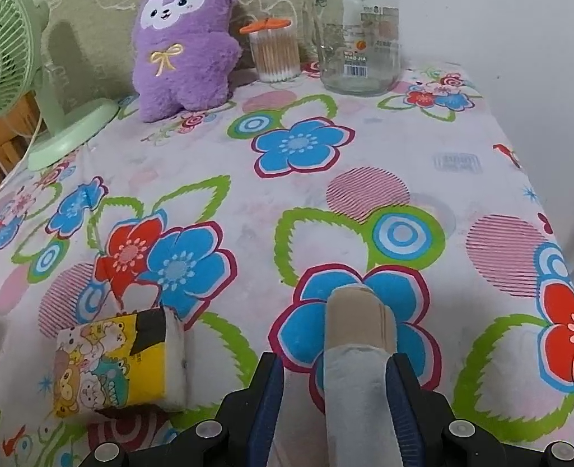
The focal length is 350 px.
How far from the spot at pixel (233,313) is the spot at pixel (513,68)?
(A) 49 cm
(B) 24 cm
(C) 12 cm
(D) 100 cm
(A) 49 cm
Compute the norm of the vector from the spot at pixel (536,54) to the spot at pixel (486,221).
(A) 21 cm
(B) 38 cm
(B) 38 cm
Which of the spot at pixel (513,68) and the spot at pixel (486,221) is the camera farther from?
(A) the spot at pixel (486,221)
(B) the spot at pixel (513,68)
(B) the spot at pixel (513,68)
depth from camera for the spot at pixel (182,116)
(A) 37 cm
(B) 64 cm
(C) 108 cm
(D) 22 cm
(A) 37 cm
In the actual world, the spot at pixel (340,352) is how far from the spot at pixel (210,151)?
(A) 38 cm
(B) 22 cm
(B) 22 cm
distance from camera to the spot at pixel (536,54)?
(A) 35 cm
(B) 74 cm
(A) 35 cm
